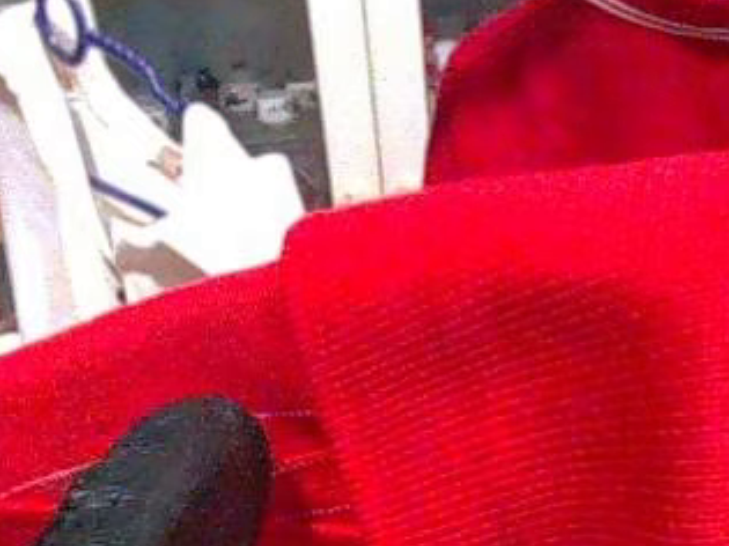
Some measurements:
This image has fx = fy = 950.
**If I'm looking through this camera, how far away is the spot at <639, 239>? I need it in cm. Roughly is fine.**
Estimated at 8 cm.

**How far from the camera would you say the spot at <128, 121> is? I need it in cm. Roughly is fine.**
The spot at <128, 121> sits about 50 cm away.

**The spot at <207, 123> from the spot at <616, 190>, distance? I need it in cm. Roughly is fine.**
I get 37 cm.

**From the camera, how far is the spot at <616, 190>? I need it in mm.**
86 mm.

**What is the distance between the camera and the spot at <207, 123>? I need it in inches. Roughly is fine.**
Roughly 17 in from the viewpoint.

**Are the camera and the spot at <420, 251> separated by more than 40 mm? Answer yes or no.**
yes

